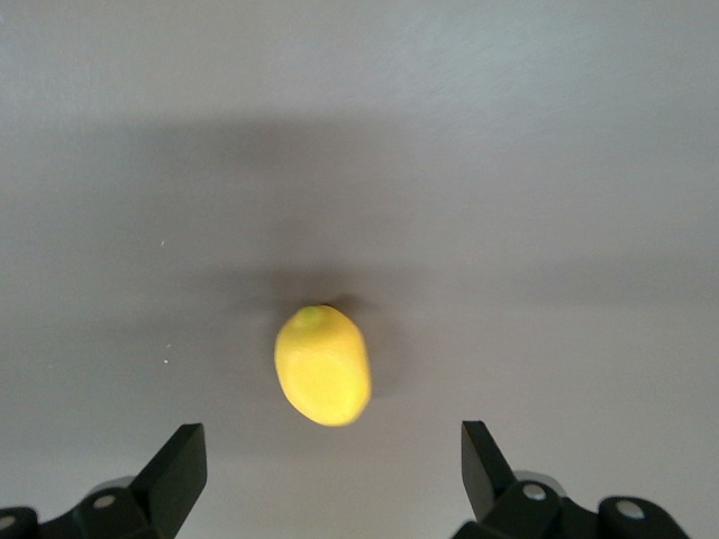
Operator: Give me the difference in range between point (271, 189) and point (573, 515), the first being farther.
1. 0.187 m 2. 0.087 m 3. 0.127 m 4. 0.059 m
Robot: 1
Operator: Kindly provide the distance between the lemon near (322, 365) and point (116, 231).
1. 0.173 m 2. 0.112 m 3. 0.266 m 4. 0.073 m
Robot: 1
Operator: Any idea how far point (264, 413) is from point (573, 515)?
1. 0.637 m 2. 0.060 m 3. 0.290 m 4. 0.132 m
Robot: 3
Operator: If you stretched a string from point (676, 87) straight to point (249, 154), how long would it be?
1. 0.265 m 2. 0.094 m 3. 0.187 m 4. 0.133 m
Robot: 1
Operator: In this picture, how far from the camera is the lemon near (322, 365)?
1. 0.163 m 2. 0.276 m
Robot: 2
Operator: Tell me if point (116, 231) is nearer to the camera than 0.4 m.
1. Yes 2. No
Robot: 1
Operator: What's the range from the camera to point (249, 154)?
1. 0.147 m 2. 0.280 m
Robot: 2
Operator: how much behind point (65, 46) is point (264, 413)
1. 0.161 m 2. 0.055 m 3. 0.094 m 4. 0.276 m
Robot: 3
